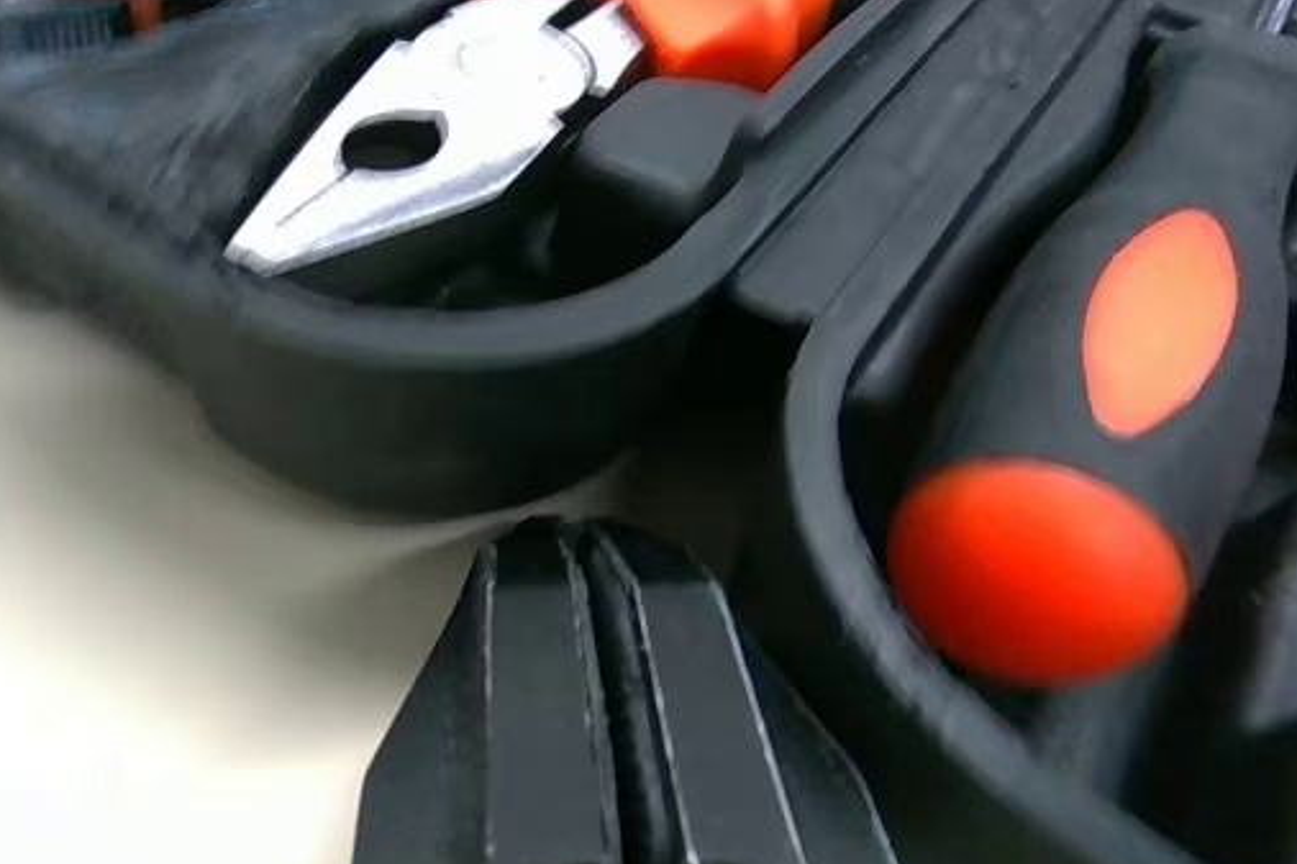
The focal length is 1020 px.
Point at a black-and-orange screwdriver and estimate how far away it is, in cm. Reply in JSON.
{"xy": [1072, 498], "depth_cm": 7.0}
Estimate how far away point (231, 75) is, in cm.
9.5
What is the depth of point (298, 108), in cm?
9.3
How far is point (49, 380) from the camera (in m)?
0.106
